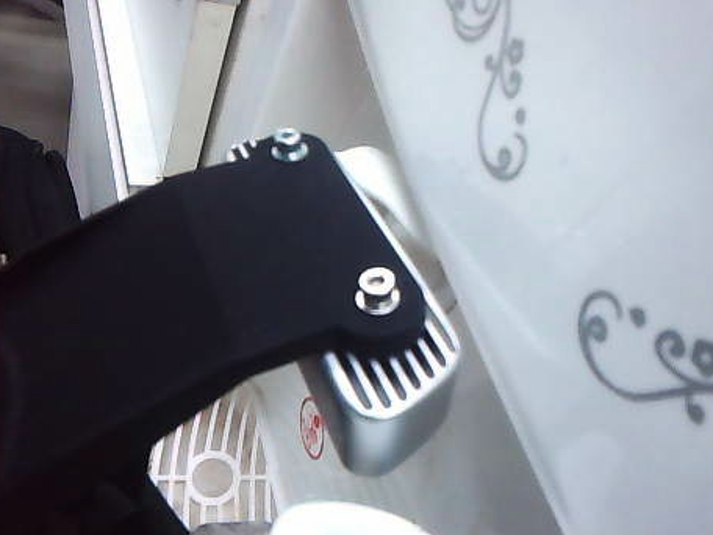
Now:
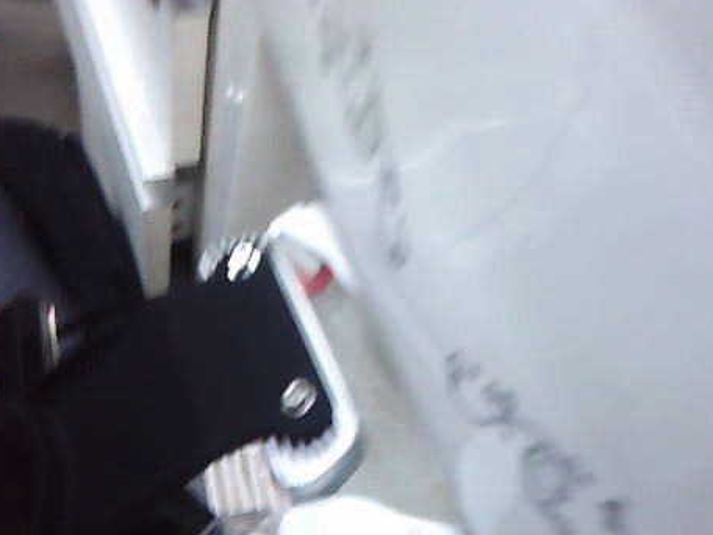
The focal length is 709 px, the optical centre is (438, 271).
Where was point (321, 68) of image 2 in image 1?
out of view
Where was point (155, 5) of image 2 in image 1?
out of view
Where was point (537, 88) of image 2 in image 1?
out of view
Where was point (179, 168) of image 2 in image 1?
[170, 181]
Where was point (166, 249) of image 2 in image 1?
hidden
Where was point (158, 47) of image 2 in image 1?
[172, 42]
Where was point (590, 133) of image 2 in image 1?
out of view
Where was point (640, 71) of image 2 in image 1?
out of view
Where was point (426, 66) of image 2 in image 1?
out of view
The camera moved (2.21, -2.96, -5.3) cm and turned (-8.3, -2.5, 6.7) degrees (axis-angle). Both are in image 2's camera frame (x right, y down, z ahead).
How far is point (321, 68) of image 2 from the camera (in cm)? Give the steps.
Same point in image 1: out of view, so can't triangulate
Estimated depth ≈ 18.6 cm
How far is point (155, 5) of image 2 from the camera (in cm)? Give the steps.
Same point in image 1: out of view, so can't triangulate
Estimated depth ≈ 41.3 cm
